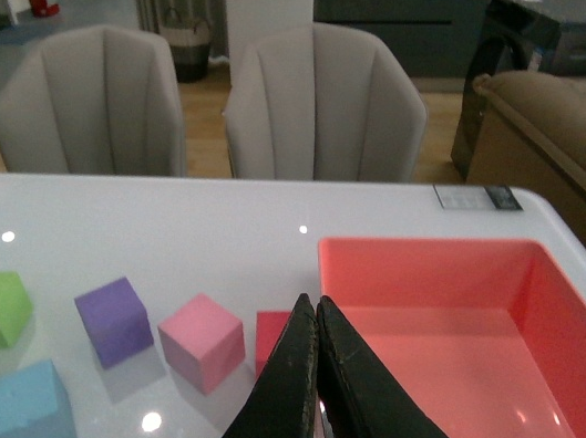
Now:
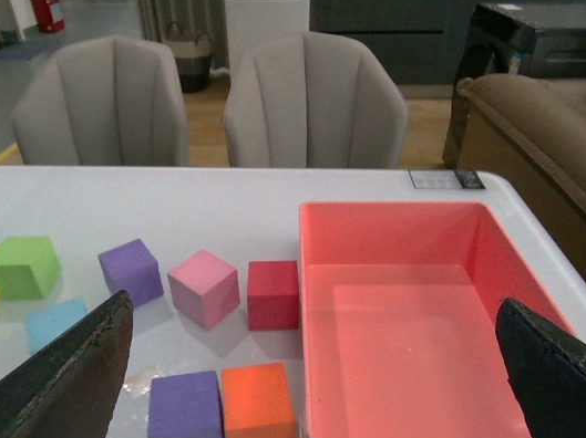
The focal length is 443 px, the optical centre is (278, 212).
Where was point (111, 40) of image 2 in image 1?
[101, 30]
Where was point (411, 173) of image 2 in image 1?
[436, 189]
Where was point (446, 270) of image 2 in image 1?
[488, 315]
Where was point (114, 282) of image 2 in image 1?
[93, 335]
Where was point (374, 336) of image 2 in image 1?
hidden
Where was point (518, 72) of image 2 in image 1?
[539, 69]
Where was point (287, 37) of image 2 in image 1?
[296, 29]
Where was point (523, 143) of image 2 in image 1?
[549, 149]
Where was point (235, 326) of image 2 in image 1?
[239, 387]
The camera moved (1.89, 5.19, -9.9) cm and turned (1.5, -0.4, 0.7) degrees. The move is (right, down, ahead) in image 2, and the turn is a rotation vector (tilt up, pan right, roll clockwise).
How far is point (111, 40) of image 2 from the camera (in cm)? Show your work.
In image 1: (101, 30)
Lens distortion: small
Corrected for the turn = (101, 30) rotated by (-1.5, 0.4, -0.7) degrees = (104, 46)
Shift in x = 104 - 111 = -7 px, too small to triangulate
Depth by eye ≈ 110.1 cm
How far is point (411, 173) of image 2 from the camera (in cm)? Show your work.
In image 1: (436, 189)
Lens distortion: small
Corrected for the turn = (436, 189) rotated by (-1.5, 0.4, -0.7) degrees = (439, 199)
Shift in x = 439 - 411 = 28 px
Pixels from centre = 439 - 278 = 161 px
Depth = (focal length × move right - pixels from centre × move ahead) / shift = (443 × 1.89 - 161 × (-9.9)) / 28 = (837.27 - (-1593.9)) / 28 = 2431.17 / 28 = 86.8 cm
